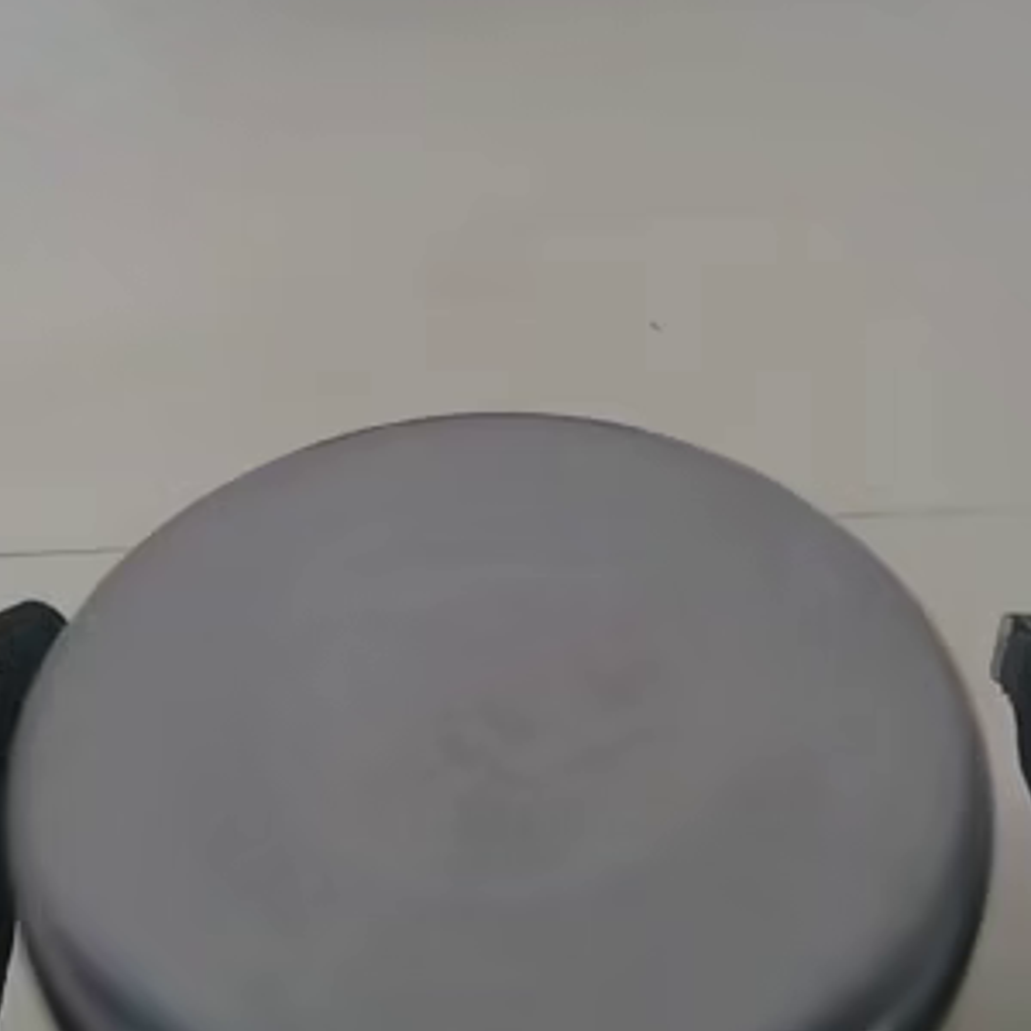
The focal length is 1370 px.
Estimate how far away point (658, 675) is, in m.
0.067
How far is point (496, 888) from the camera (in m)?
0.061
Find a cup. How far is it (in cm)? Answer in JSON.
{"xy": [496, 850], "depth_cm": 6.2}
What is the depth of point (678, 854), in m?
0.062
